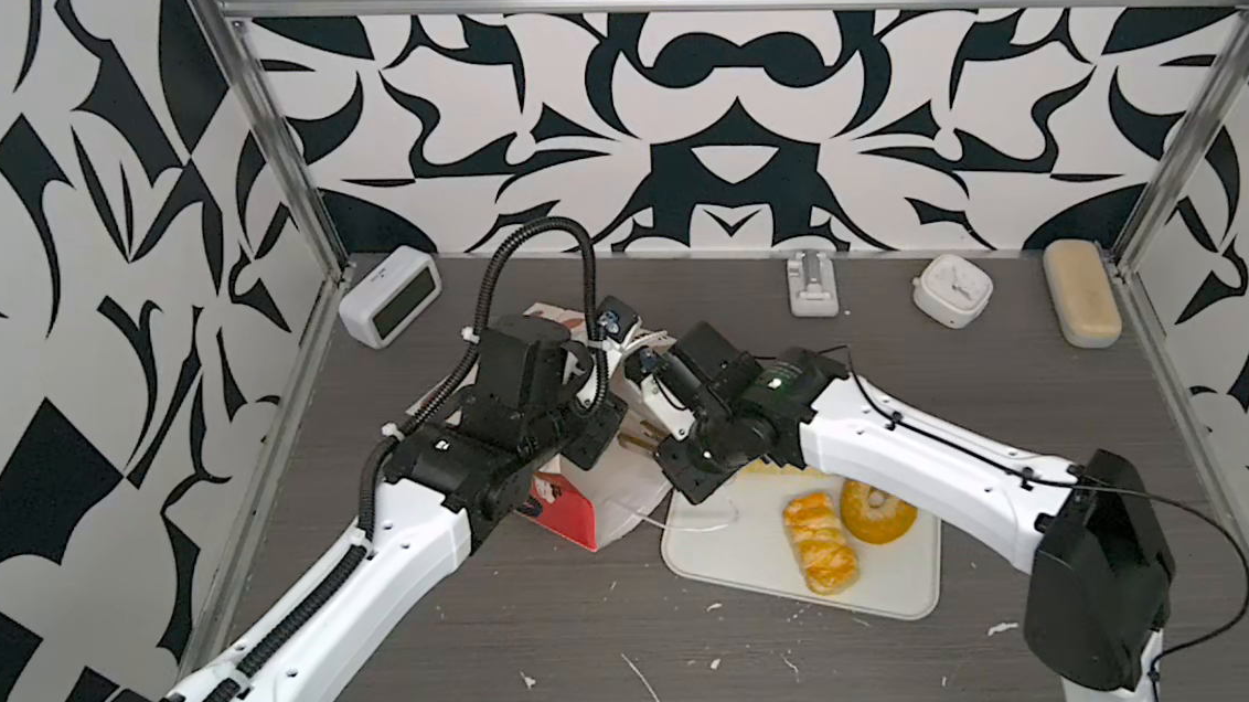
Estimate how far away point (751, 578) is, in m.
0.915
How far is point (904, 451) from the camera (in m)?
0.559
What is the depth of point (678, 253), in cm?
126.6
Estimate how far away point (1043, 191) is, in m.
1.184
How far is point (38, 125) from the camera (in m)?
0.715
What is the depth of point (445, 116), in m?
1.096
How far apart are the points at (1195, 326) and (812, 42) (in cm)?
64.9
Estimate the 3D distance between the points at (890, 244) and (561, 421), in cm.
75.8
